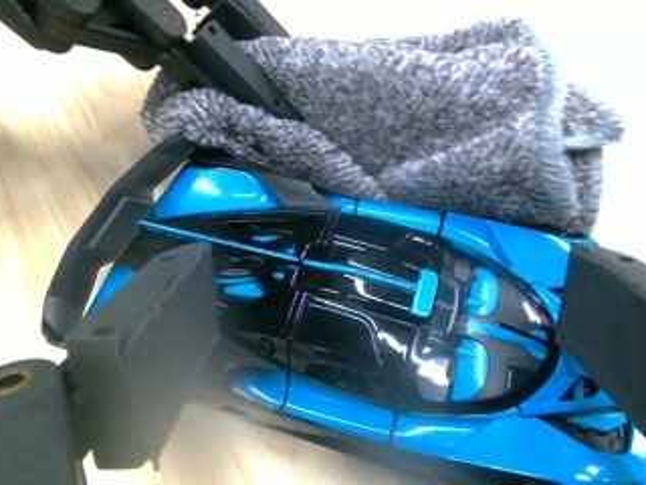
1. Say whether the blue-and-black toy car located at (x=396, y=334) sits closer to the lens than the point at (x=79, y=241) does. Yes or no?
Yes
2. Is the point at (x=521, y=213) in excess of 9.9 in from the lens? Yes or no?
No
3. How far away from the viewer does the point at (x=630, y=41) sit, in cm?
Somewhere near 18.7 cm.
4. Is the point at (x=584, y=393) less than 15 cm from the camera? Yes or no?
Yes
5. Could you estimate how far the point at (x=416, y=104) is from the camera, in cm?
11.8 cm, roughly.
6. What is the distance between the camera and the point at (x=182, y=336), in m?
0.076 m, roughly.
